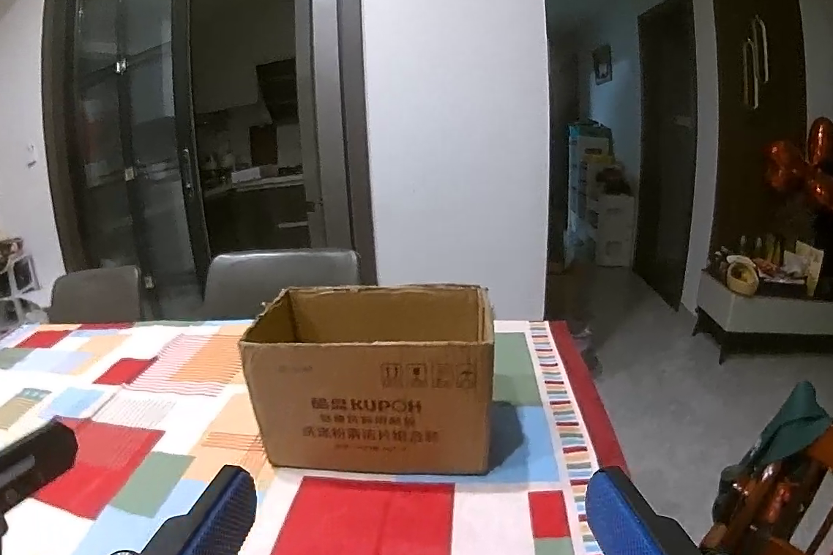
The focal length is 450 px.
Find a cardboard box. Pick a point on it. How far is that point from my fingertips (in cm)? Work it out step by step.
Where the fingertips would meet: at (425, 464), depth ≈ 12.9 cm
Cardboard box: at (359, 378), depth ≈ 39.1 cm
Forward = object depth - fingertip depth = 39.1 - 12.9 = 26.2 cm
Right of the fingertips ≈ -5.5 cm
Down from the fingertips ≈ -0.2 cm
Total distance = sqrt(forward^2 + right^2 + down^2) = sqrt(26.2^2 + (-5.5)^2 + (-0.2)^2) = 26.8 cm
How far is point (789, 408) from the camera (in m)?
0.388
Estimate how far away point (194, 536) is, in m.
0.085
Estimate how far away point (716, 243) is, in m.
2.072
